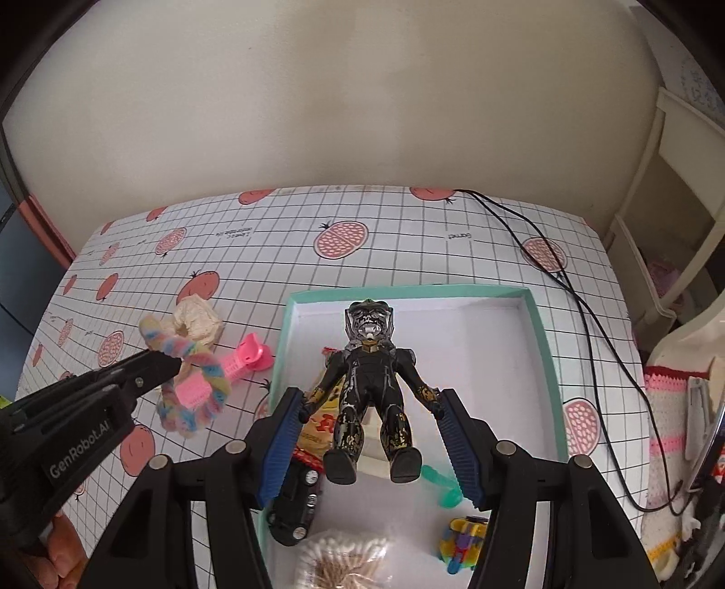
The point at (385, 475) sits 17.1 cm from the camera.
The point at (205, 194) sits 51.4 cm from the camera.
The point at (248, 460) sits 7.2 cm from the camera.
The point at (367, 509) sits 18.0 cm from the camera.
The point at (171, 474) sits 5.9 cm from the camera.
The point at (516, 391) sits 21.6 cm from the camera.
